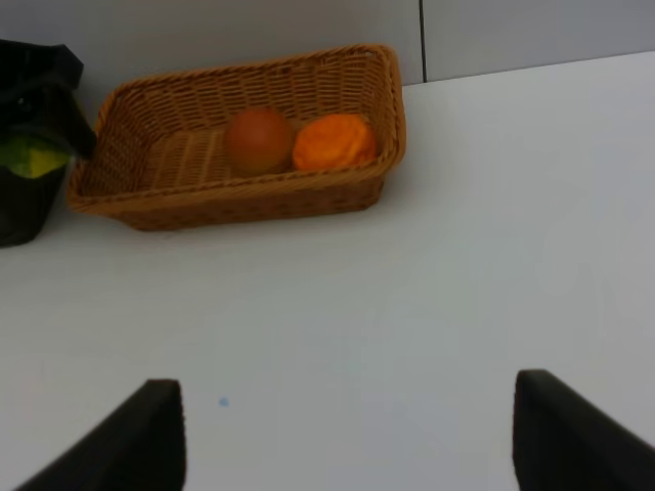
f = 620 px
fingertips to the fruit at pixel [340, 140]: 0.414m
